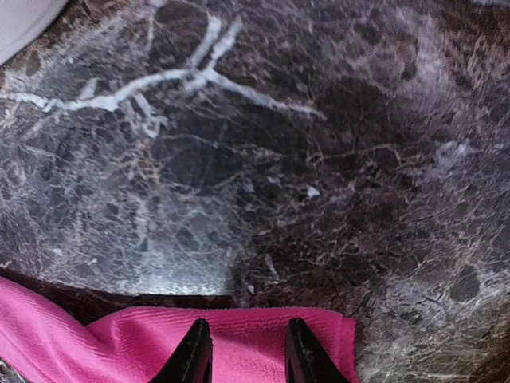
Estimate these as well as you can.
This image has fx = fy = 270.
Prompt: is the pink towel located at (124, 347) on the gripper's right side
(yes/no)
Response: No.

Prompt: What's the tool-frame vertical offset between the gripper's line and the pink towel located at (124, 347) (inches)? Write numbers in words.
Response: One inch down.

